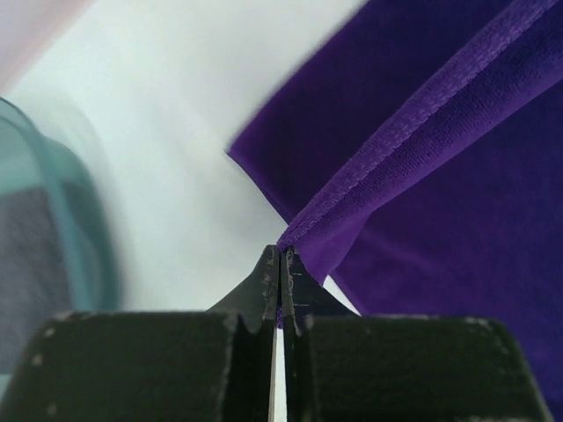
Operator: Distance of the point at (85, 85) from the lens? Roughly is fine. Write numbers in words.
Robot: Thirty-two centimetres
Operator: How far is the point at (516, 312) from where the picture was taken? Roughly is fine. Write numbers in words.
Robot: Twenty-three centimetres
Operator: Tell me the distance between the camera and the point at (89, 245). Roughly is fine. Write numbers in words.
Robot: Twenty-nine centimetres
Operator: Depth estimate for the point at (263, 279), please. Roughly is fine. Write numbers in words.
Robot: Ten centimetres
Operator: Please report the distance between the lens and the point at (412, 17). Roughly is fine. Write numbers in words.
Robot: Twenty-five centimetres
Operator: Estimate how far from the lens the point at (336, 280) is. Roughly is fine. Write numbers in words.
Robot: Twenty-seven centimetres
